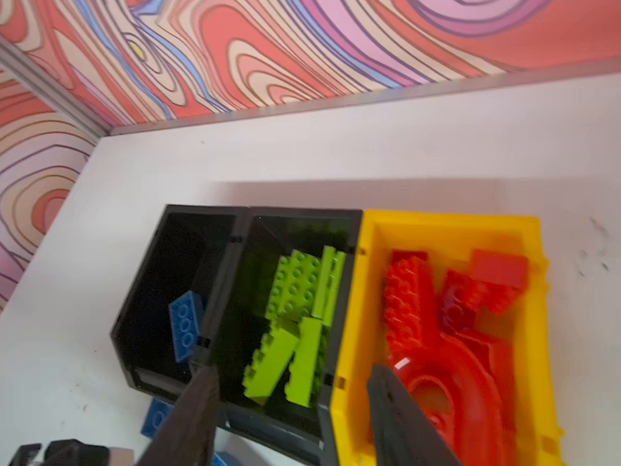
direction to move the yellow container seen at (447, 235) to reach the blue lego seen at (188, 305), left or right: left
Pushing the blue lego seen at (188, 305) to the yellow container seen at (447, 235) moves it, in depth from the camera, closer
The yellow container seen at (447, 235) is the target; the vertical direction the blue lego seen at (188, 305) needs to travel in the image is up.
